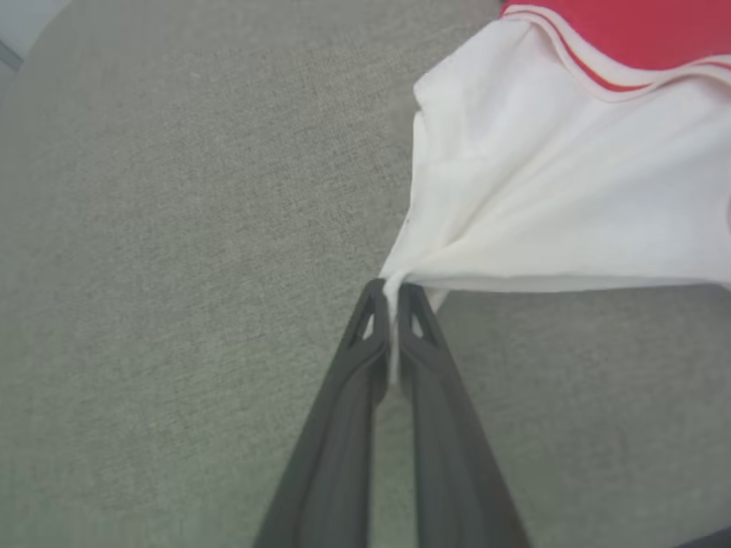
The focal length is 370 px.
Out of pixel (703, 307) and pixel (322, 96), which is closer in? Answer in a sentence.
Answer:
Pixel (703, 307) is closer to the camera.
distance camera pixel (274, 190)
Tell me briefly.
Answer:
Roughly 16.4 cm from the viewpoint.
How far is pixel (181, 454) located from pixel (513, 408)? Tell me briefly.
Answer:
Approximately 12.3 cm.
